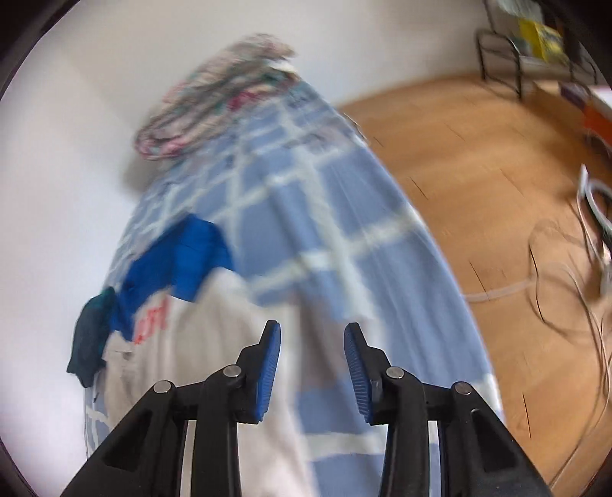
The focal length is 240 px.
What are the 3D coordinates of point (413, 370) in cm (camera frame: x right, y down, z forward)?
(9.0, 9.0, 17.1)

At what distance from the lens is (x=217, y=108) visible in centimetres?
74.0

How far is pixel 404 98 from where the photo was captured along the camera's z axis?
991 millimetres

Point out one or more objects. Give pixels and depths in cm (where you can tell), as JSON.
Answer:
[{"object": "jacket", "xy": [228, 343]}, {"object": "folded floral quilt", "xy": [215, 95], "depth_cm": 69.3}, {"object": "dark green cloth", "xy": [89, 340]}]

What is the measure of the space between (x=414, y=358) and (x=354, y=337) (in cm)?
11.2

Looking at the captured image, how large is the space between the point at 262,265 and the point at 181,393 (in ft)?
0.825

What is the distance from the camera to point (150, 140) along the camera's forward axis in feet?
2.417

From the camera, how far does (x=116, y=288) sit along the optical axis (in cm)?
56.8

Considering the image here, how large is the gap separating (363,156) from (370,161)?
1.8cm

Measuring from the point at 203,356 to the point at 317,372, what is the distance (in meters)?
0.144

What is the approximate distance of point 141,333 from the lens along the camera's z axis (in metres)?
0.347

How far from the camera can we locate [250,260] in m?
0.327

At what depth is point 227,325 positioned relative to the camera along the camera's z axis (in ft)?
0.853

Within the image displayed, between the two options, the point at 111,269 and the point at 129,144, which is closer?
the point at 111,269

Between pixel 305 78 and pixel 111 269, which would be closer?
pixel 111 269

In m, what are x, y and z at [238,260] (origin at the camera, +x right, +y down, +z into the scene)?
(-0.102, -0.006, 0.340)

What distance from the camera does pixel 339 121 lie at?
42.6cm

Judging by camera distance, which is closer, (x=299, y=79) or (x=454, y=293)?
(x=454, y=293)
